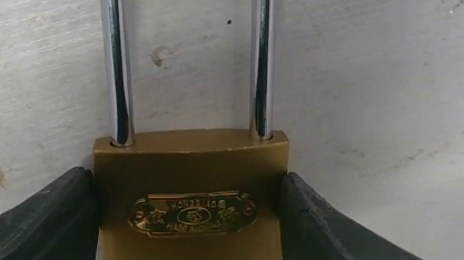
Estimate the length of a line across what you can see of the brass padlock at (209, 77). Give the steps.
True size ≈ 4.7 cm
Endpoints: (108, 77), (272, 77)
Apparent size = 272 − 108 = 164 px
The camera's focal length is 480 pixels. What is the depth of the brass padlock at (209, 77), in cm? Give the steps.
Depth = focal length × true size / apparent size = 480 × 4.7 / 164 = 13.8 cm
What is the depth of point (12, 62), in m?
0.136
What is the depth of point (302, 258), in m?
0.106
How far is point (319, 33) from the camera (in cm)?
14.0
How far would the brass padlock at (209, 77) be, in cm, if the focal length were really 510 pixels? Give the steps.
Depth = focal length × true size / apparent size = 510 × 4.7 / 164 = 14.6 cm
